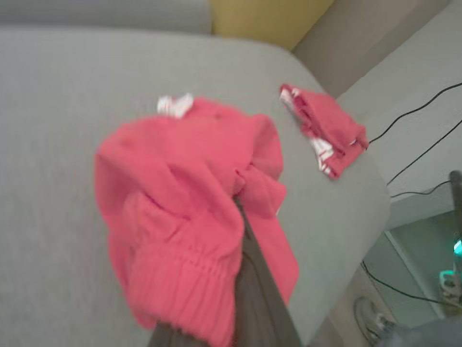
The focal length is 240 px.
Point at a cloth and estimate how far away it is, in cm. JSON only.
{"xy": [334, 134], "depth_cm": 43.3}
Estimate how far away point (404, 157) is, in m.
0.844
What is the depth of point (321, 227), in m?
0.365
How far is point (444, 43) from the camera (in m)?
0.707
